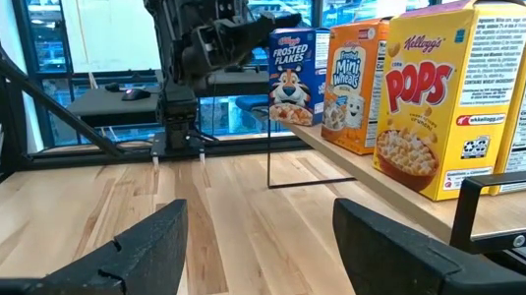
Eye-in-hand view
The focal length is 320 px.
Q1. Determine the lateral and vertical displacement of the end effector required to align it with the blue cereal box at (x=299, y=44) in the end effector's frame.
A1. 7.2 centimeters right and 4.8 centimeters up

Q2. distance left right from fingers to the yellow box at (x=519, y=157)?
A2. 16.7 centimeters right

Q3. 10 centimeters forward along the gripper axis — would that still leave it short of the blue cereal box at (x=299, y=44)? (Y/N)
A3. Y

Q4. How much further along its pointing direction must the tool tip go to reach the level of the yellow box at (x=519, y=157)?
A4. 8.9 centimeters

